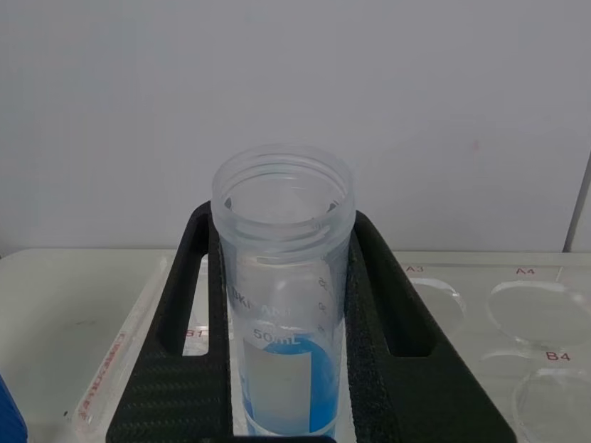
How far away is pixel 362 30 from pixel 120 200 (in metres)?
0.186

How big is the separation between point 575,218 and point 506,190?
40 millimetres

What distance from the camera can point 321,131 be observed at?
253 mm

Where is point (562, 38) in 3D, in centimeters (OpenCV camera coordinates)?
(11.4, -7.9, 21.3)

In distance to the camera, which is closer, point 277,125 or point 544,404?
point 544,404

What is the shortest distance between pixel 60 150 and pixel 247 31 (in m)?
0.148

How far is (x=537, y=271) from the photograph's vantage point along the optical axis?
259 mm

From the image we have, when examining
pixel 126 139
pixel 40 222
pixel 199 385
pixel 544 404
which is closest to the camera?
pixel 199 385

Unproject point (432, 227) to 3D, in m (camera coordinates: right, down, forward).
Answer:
(0.079, 0.004, 0.280)

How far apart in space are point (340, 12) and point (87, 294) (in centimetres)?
23.5

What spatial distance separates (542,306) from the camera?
0.224 meters

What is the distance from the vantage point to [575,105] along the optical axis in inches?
8.98

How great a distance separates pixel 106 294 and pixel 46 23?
0.172 m

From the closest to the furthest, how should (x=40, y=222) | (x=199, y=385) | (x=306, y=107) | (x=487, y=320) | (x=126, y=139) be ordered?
1. (x=199, y=385)
2. (x=487, y=320)
3. (x=306, y=107)
4. (x=126, y=139)
5. (x=40, y=222)

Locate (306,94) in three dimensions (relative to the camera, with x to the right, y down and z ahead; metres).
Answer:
(0.005, -0.066, 0.242)

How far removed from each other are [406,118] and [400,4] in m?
0.054

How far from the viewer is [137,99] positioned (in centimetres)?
25.6

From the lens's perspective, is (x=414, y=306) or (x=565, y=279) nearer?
(x=414, y=306)

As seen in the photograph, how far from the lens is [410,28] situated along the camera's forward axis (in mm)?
218

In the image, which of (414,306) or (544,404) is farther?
(544,404)

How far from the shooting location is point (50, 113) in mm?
268

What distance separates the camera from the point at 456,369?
76 millimetres

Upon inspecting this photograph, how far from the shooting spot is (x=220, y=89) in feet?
0.808
